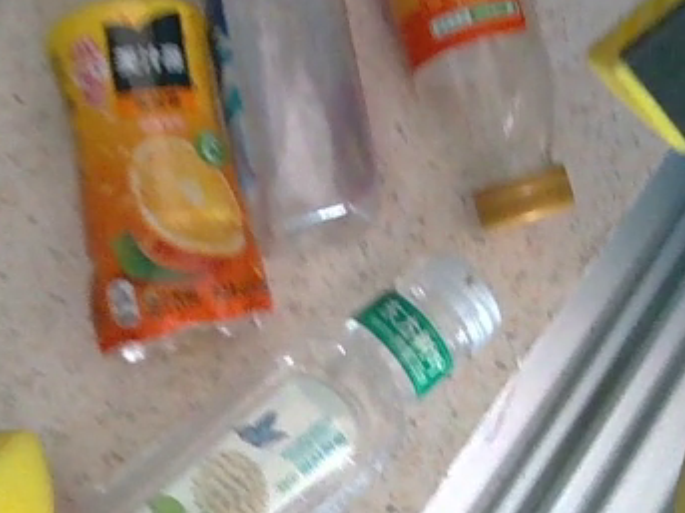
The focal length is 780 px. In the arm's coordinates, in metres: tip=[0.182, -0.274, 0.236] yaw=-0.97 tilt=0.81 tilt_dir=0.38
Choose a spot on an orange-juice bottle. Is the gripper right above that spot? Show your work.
Orange-juice bottle: pixel (152, 184)
Spot straight below the gripper: (249, 456)
Offset right in the image ≈ -0.037 m
Offset up in the image ≈ 0.088 m
Image right, in the arm's axes = (cos(yaw), sin(yaw)) = (cos(-0.97), sin(-0.97)) = (0.565, -0.825)
Image up, in the arm's axes = (-sin(yaw), cos(yaw)) = (0.825, 0.565)
Move = offset right * image right + offset up * image up = -0.037 * (0.565, -0.825) + 0.088 * (0.825, 0.565) = (0.052, 0.080) m
Goal = tip + move = (0.182, -0.274) + (0.052, 0.080) = (0.234, -0.194) m
Distance to move = sqrt(0.052^2 + 0.080^2) = 0.095 m
Lined up (within 0.02 m)? 0.095 >= 0.02, so no
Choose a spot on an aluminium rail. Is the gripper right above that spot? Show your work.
Aluminium rail: pixel (610, 396)
Spot straight below the gripper: (249, 456)
Offset right in the image ≈ 0.157 m
Offset up in the image ≈ 0.024 m
Image right, in the arm's axes = (cos(yaw), sin(yaw)) = (cos(-0.97), sin(-0.97)) = (0.565, -0.825)
Image up, in the arm's axes = (-sin(yaw), cos(yaw)) = (0.825, 0.565)
Move = offset right * image right + offset up * image up = 0.157 * (0.565, -0.825) + 0.024 * (0.825, 0.565) = (0.109, -0.116) m
Goal = tip + move = (0.182, -0.274) + (0.109, -0.116) = (0.291, -0.390) m
Distance to move = sqrt(0.109^2 + (-0.116)^2) = 0.159 m
Lined up (within 0.02 m)? 0.159 >= 0.02, so no
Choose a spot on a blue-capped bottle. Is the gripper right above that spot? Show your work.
Blue-capped bottle: pixel (292, 82)
Spot straight below the gripper: (249, 456)
Offset right in the image ≈ 0.010 m
Offset up in the image ≈ 0.134 m
Image right, in the arm's axes = (cos(yaw), sin(yaw)) = (cos(-0.97), sin(-0.97)) = (0.565, -0.825)
Image up, in the arm's axes = (-sin(yaw), cos(yaw)) = (0.825, 0.565)
Move = offset right * image right + offset up * image up = 0.010 * (0.565, -0.825) + 0.134 * (0.825, 0.565) = (0.116, 0.067) m
Goal = tip + move = (0.182, -0.274) + (0.116, 0.067) = (0.298, -0.207) m
Distance to move = sqrt(0.116^2 + 0.067^2) = 0.134 m
Lined up (within 0.02 m)? 0.134 >= 0.02, so no
